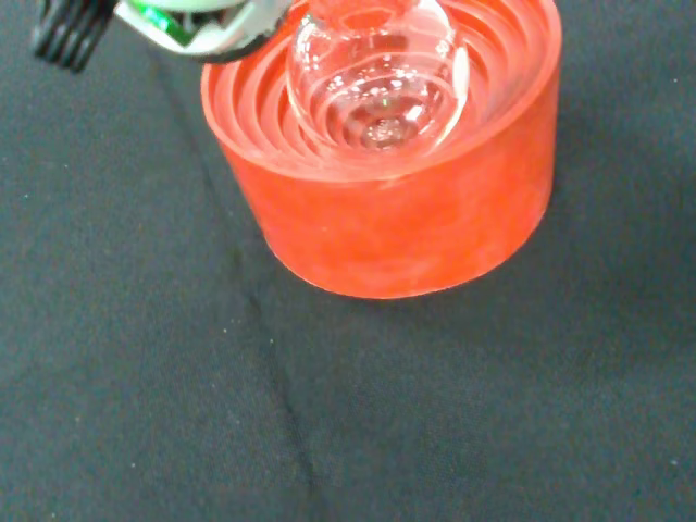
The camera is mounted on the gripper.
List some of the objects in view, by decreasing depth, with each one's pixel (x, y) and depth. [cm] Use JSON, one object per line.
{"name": "clear glass flask", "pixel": [371, 77], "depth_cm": 17.0}
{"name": "red flask stand", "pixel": [446, 218], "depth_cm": 16.1}

